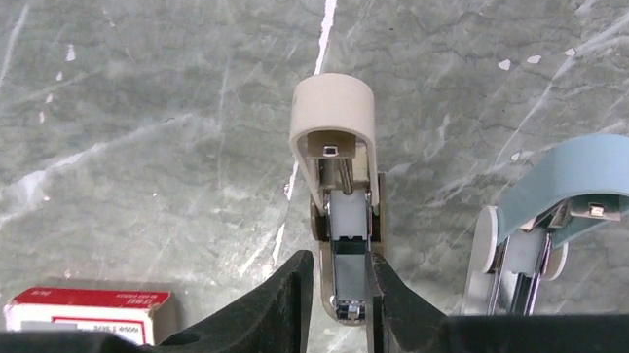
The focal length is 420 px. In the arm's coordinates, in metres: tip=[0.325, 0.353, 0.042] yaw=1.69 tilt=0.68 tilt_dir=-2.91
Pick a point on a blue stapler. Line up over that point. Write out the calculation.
Blue stapler: at (572, 182)
Where the gripper would land: (342, 251)
Gap right in the picture ~ 0.063 m
Gap up in the picture ~ 0.034 m
Picture right, in the arm's axes = (cos(yaw), sin(yaw)) = (cos(1.69), sin(1.69)) = (-0.119, 0.993)
Picture up, in the arm's axes = (-sin(yaw), cos(yaw)) = (-0.993, -0.119)
Move = gap right * picture right + gap up * picture up = 0.063 * (-0.119, 0.993) + 0.034 * (-0.993, -0.119) = (-0.041, 0.059) m
Target = tip + move = (0.325, 0.353) + (-0.041, 0.059) = (0.284, 0.412) m
Length of the move = sqrt((-0.041)**2 + 0.059**2) = 0.072 m
Already lined up (within 0.02 m)? 0.072 >= 0.02, so no
